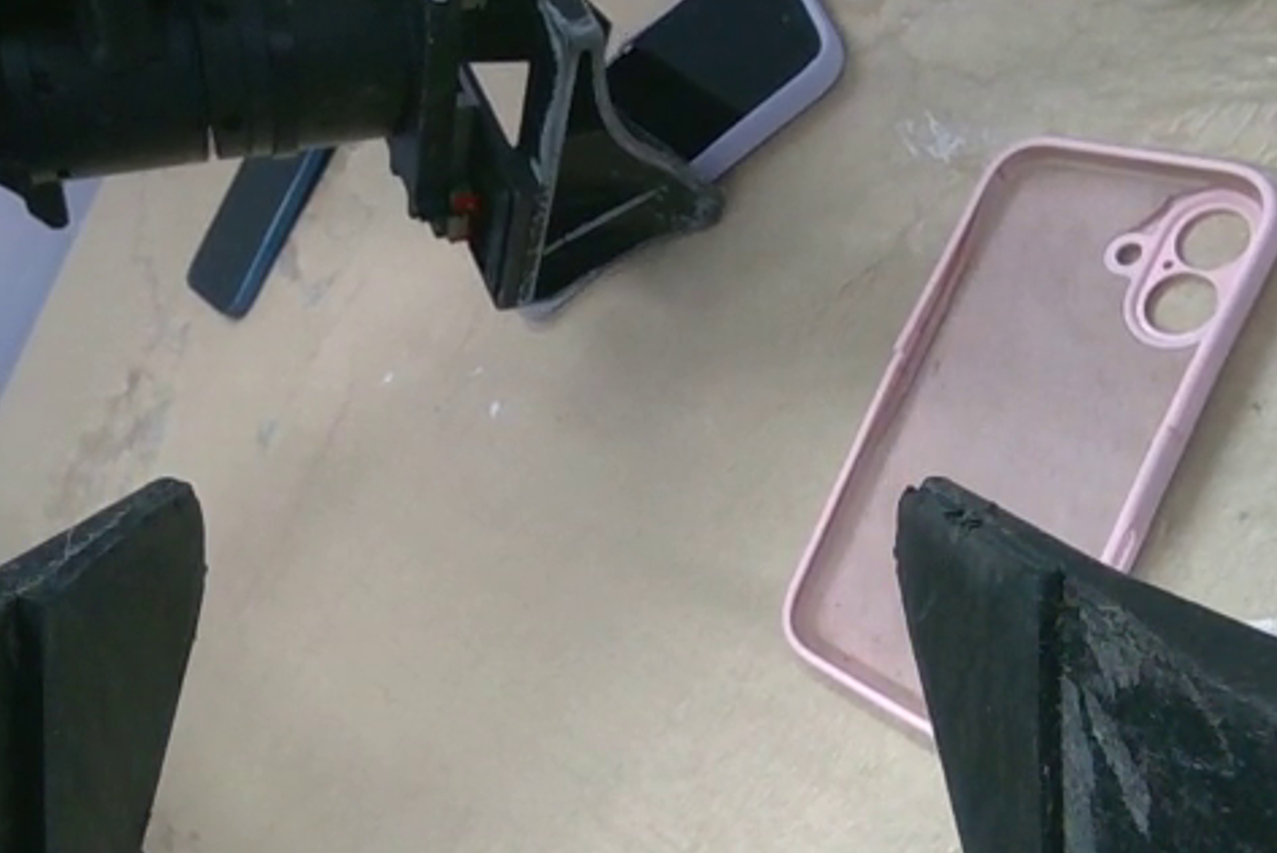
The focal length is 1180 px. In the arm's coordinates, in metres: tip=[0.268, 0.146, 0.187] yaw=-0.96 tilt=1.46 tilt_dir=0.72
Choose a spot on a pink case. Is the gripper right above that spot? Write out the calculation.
Pink case: pixel (1040, 399)
Spot straight below the gripper: (1088, 735)
Error right in the picture ≈ 0.007 m, after correcting for the viewing angle (in raw pixels, the point is left of the landing spot)
Error up in the picture ≈ 0.080 m
Picture right, in the arm's axes = (cos(yaw), sin(yaw)) = (cos(-0.96), sin(-0.96)) = (0.574, -0.819)
Picture up, in the arm's axes = (-sin(yaw), cos(yaw)) = (0.819, 0.574)
Move = error right * picture right + error up * picture up = 0.007 * (0.574, -0.819) + 0.080 * (0.819, 0.574) = (0.070, 0.040) m
Target = tip + move = (0.268, 0.146) + (0.070, 0.040) = (0.338, 0.186) m
Length of the move = sqrt(0.070^2 + 0.040^2) = 0.081 m
Lined up (within 0.02 m)? 0.081 >= 0.02, so no
